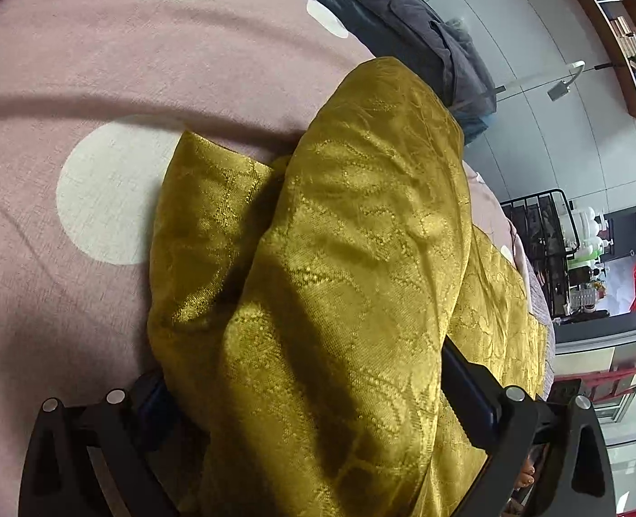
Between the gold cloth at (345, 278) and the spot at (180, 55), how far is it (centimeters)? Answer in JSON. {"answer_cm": 15.8}
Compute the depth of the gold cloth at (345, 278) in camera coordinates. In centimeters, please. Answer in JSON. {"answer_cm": 7.2}
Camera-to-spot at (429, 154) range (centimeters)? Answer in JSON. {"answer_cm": 10.1}
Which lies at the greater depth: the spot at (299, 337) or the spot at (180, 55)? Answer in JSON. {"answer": "spot at (180, 55)"}
